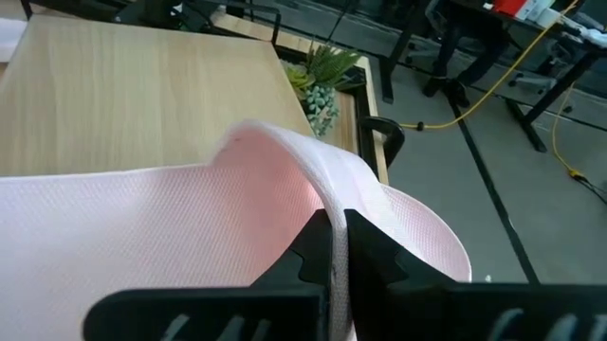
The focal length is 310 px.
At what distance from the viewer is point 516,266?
5.263 ft

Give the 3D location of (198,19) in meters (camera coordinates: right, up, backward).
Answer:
(-0.203, 0.277, -0.557)

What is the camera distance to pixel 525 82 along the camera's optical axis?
3.37 metres

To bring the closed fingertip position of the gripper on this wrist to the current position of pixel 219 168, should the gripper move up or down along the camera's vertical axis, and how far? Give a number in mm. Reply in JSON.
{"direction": "up", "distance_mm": 20}

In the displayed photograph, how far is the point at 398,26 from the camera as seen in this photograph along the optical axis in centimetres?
338.9

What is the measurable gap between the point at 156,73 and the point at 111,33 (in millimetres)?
64

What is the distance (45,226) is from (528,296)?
174 millimetres

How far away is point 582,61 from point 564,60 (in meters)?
0.90

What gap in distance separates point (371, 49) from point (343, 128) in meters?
2.74

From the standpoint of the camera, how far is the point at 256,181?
0.15m

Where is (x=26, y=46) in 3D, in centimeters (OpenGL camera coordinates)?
(-19.7, 8.6, -21.2)

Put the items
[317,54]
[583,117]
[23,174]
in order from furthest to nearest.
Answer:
[583,117], [317,54], [23,174]

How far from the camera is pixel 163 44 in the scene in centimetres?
26.0

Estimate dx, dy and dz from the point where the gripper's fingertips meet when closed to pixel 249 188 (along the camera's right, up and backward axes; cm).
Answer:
(-4.1, 1.0, -4.5)

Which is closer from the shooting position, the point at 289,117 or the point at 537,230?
the point at 289,117

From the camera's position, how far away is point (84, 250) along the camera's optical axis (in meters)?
0.14

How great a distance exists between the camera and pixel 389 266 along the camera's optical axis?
0.219 ft

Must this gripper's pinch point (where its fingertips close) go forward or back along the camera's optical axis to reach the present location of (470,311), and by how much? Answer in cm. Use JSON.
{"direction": "back", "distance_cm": 7.3}

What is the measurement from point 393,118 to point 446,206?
2.542 feet

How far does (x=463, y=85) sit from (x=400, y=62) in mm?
605

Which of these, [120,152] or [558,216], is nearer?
[120,152]

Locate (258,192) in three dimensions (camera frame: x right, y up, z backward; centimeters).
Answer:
(-2.5, -1.1, -15.1)

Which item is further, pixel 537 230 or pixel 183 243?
pixel 537 230

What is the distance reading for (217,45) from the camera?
28.1 cm

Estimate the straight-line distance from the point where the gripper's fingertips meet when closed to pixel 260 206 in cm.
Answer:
5.3

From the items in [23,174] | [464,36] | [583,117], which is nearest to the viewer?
[23,174]

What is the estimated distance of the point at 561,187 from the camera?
226.2 cm
